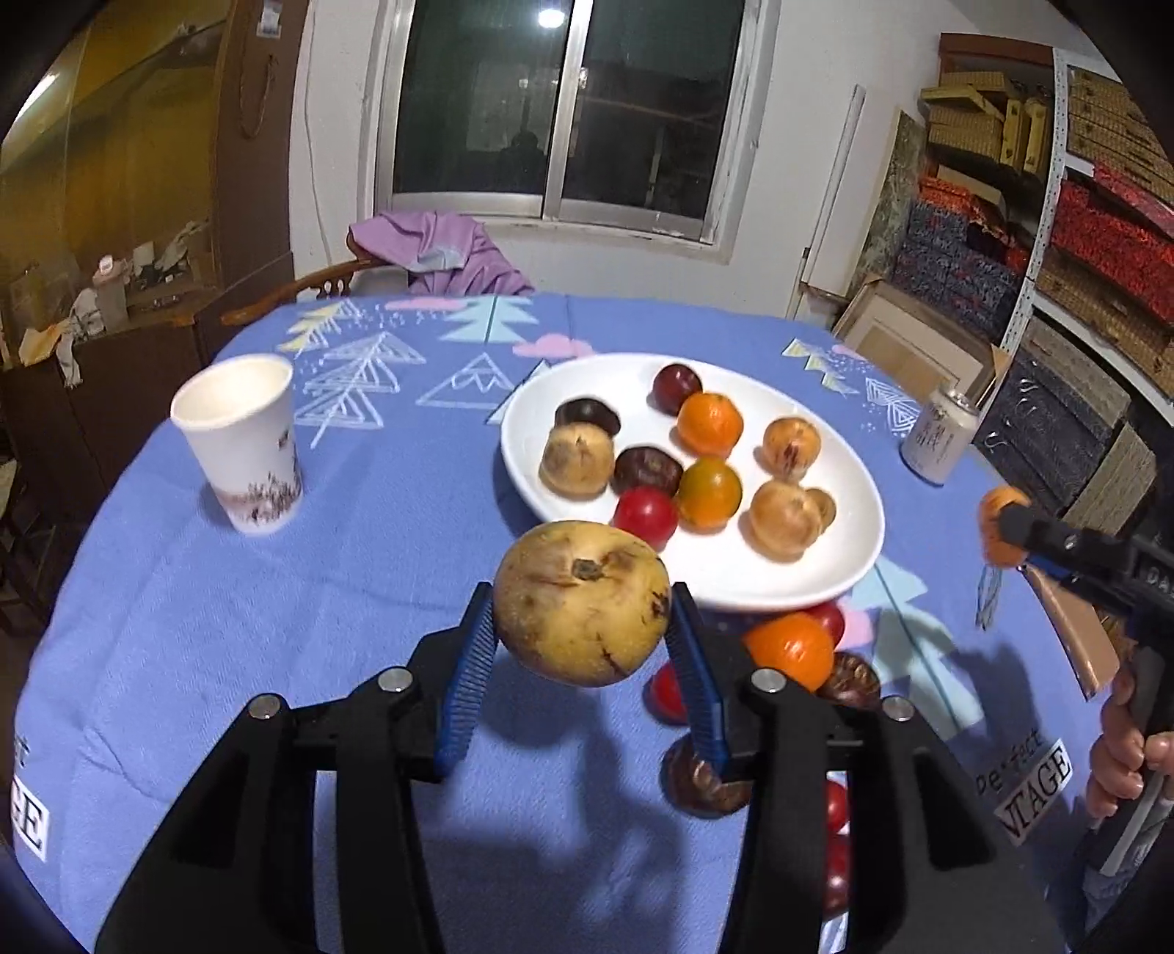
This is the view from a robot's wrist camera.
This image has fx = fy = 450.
<question>If the column index for the paper cup were accidentally copied from the red tomato at (646, 511), would it be too small or too large, with columns numbered left to right?
Options: too large | too small</question>
<answer>too large</answer>
<question>To stack the red tomato at (646, 511) on top of the paper cup, which way across the picture must the red tomato at (646, 511) be moved, right or left?
Options: left | right</question>
<answer>left</answer>
